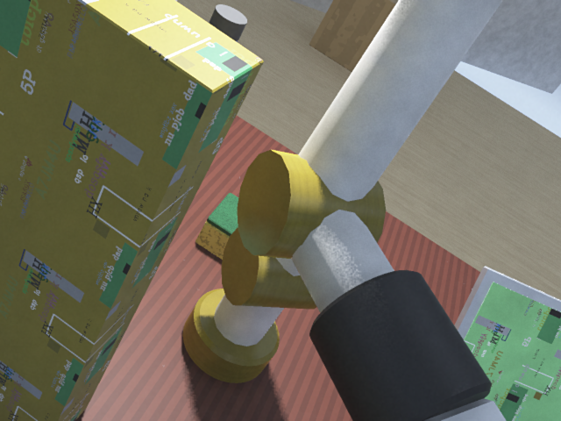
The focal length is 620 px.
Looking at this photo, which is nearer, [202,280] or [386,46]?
[386,46]

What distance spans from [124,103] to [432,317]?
0.606ft

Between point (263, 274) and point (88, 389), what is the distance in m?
0.15

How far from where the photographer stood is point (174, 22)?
0.28 meters

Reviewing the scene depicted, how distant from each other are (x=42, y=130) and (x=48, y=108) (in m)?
0.01

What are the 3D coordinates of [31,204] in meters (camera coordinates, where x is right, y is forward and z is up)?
(-0.127, 0.316, 0.003)

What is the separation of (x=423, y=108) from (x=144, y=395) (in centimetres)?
31.7

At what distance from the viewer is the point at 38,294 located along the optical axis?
346 millimetres

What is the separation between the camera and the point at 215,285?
62.6cm

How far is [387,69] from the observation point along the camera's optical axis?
0.35m

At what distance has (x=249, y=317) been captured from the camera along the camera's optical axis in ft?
1.69

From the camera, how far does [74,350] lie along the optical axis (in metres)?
0.36

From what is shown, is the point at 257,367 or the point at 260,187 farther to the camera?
the point at 257,367

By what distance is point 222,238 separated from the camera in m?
0.64

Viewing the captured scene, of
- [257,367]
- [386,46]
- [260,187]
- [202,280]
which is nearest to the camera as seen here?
[386,46]

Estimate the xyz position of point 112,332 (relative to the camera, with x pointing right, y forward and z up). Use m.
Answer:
(-0.102, 0.375, -0.074)

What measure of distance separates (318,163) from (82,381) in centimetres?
19.9

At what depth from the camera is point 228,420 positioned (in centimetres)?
52.0

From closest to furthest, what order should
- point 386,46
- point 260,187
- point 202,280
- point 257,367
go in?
1. point 386,46
2. point 260,187
3. point 257,367
4. point 202,280

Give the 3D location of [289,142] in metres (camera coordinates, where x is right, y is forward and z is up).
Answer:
(0.041, 2.791, 0.305)

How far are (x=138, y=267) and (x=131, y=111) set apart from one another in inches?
3.71

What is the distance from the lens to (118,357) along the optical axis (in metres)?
0.52
